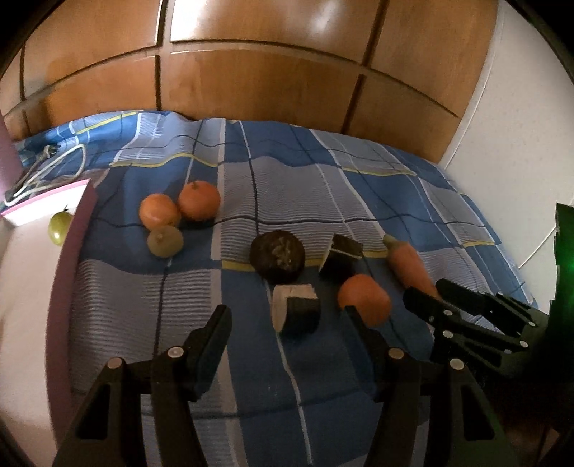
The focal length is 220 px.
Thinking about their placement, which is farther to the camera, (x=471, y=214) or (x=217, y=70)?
(x=471, y=214)

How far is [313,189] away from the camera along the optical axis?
25.2 cm

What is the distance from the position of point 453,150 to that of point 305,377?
74.3cm

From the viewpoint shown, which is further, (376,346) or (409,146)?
(409,146)

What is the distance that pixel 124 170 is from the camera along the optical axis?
0.706 feet

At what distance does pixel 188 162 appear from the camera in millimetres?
231

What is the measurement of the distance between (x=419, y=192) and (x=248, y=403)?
36.9 cm

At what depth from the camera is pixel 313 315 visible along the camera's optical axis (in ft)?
0.417

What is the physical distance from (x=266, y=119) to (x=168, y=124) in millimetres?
193

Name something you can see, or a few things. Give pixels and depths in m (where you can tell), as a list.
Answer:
- orange (364, 298): 0.135 m
- white cable (53, 168)
- green fruit (165, 242): 0.151 m
- dark round fruit (278, 255): 0.157 m
- blue checked bedspread (323, 187): 0.260 m

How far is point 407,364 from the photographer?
62mm

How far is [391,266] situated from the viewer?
0.189 meters

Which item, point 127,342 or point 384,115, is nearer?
point 127,342

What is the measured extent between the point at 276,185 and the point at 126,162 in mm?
210

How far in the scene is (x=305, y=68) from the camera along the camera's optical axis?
0.311m

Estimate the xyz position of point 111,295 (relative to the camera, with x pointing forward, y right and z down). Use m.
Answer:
(0.121, -0.125, 0.033)

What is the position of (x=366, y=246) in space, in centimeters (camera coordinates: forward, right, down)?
(20.9, 8.1, -0.3)

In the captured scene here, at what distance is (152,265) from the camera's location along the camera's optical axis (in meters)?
0.152
